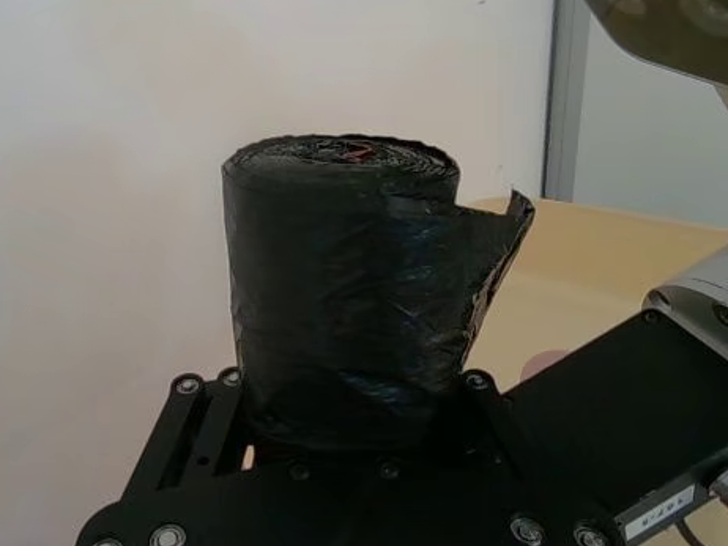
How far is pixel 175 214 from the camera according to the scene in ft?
0.850

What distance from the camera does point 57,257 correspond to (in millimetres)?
211

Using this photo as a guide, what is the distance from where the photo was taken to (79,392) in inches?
9.17

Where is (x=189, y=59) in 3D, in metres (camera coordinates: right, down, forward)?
(-0.071, -0.087, 0.247)

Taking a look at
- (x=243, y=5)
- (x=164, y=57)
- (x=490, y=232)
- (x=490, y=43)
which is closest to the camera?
(x=490, y=232)

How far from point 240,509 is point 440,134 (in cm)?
41.7

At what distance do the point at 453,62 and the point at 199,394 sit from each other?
1.319ft

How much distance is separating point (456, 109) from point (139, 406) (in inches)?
14.18

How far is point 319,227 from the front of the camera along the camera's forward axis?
0.125 metres

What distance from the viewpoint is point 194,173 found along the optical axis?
0.264m

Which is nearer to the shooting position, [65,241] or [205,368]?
[65,241]

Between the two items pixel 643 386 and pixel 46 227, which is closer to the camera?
pixel 643 386

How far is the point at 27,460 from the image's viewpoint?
218 mm

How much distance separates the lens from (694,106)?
0.726 metres

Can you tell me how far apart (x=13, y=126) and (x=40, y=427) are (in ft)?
0.359

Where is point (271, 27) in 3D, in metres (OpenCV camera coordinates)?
(-0.044, -0.116, 0.288)

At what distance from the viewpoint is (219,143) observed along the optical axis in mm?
274

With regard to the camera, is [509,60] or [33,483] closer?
[33,483]

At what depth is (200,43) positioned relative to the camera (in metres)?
0.250

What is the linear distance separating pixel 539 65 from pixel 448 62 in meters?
0.273

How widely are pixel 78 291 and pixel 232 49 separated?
0.409 feet

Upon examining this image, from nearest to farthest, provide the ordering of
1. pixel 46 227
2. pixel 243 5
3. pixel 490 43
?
1. pixel 46 227
2. pixel 243 5
3. pixel 490 43

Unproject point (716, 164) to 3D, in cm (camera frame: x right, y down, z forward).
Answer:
(40.3, -12.5, 74.3)
